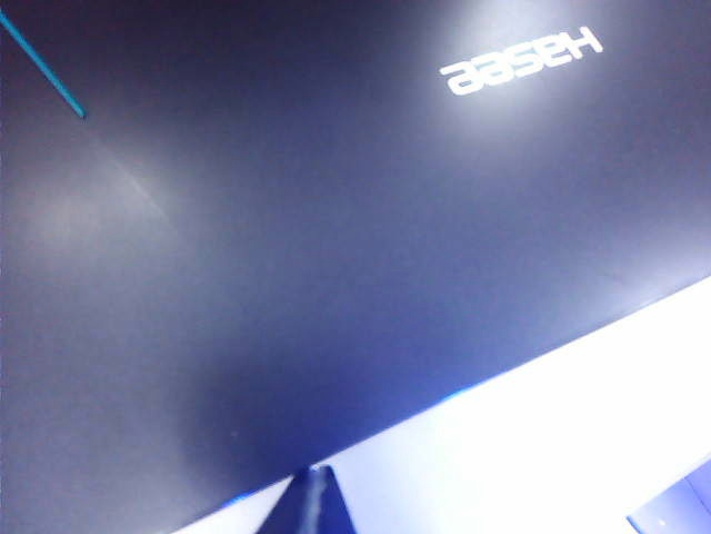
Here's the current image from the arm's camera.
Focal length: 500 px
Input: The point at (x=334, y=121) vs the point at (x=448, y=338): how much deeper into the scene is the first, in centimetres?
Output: 2.6
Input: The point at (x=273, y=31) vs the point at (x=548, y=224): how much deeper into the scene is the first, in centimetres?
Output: 2.6
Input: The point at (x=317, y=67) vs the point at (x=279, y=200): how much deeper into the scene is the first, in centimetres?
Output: 2.2
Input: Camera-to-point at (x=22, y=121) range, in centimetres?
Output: 13.8
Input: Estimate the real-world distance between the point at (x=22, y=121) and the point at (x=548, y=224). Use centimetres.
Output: 14.5
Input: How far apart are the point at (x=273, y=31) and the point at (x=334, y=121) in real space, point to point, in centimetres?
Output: 4.1
